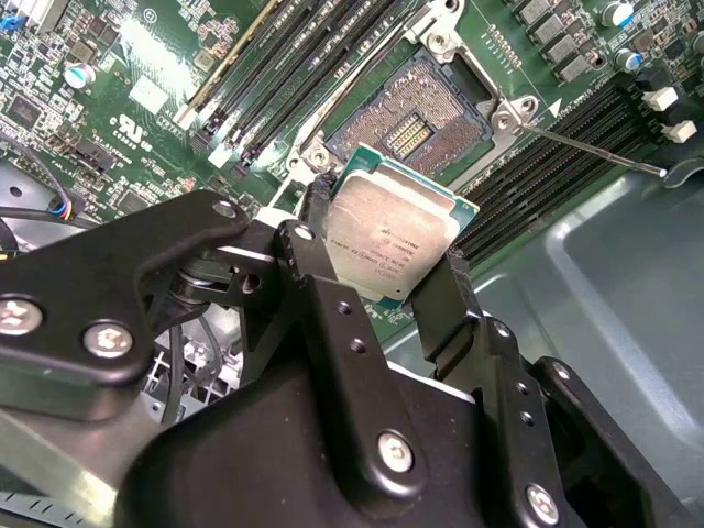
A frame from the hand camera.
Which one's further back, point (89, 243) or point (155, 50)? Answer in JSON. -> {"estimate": "point (155, 50)"}
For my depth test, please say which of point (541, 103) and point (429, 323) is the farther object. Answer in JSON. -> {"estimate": "point (541, 103)"}
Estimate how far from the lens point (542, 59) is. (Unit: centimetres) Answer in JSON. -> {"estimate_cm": 18.3}
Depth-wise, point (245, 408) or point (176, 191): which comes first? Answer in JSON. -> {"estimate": "point (245, 408)"}
